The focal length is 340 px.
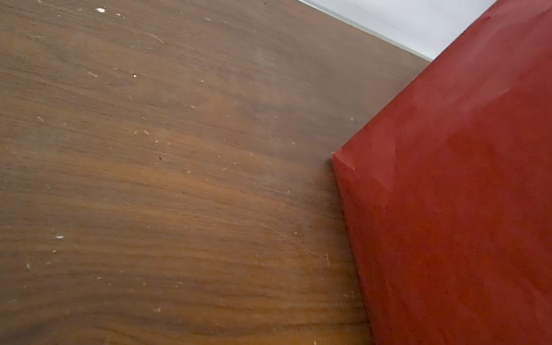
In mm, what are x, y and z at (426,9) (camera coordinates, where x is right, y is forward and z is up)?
(217, 501, 221)

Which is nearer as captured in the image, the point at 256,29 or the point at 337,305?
the point at 337,305

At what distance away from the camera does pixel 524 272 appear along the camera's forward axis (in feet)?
0.50

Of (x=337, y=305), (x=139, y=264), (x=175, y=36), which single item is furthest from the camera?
(x=175, y=36)

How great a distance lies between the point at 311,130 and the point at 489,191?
153 millimetres

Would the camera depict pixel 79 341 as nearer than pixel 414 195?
Yes

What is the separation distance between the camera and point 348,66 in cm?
38.2

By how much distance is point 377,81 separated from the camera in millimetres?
395

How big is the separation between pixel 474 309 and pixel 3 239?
0.745 feet

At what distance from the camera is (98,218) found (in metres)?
0.18

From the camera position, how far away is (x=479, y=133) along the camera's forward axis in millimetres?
180

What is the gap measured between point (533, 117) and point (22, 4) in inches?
12.02

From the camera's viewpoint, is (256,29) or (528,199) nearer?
(528,199)

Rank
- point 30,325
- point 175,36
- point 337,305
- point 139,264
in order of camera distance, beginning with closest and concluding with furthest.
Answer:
point 30,325, point 139,264, point 337,305, point 175,36

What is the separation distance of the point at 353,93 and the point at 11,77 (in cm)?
28.9

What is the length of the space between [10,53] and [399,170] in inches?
9.93

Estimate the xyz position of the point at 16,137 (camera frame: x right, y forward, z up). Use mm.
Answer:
(-141, 179, 18)

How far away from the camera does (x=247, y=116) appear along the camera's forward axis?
0.886ft

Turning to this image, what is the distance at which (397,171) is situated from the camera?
227mm

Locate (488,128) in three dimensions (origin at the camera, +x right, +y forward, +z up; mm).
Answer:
(107, 176, 21)

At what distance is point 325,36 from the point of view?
0.39 metres

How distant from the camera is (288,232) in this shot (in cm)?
23.3

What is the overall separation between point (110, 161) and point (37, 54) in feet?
0.28
